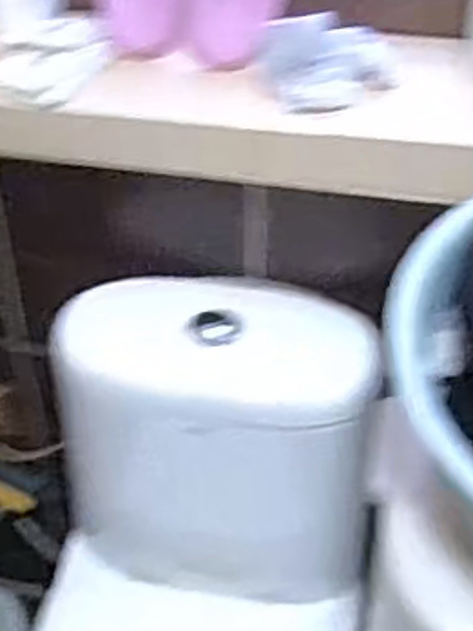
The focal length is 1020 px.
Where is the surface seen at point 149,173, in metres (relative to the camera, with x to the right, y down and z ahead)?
(-0.092, -0.150, 1.068)

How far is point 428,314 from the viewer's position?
769 mm

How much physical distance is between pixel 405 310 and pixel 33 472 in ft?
2.691

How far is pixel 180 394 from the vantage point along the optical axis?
110.1 cm

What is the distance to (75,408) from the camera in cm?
114.5

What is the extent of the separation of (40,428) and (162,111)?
0.534 meters

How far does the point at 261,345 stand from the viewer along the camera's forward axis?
1.085 metres

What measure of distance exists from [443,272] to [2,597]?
2.725ft

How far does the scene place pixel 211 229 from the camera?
110.5 cm

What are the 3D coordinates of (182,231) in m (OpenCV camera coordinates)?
(-0.060, -0.093, 1.116)

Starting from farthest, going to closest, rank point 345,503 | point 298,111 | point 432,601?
point 345,503 → point 298,111 → point 432,601

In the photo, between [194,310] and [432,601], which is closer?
[432,601]

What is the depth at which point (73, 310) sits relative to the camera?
42.69 inches

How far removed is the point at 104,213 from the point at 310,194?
0.768ft

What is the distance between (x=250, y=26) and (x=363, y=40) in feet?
0.384

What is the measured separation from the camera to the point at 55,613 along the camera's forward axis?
1200mm

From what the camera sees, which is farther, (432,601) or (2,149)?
(2,149)

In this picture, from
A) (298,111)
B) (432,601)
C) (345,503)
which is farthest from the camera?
(345,503)

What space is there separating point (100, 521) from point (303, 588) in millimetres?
248

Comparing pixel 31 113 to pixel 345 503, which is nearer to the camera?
pixel 31 113

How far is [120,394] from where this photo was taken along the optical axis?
3.647 feet

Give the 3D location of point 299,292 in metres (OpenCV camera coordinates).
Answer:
(0.067, -0.025, 1.088)

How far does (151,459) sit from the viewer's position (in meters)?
1.142
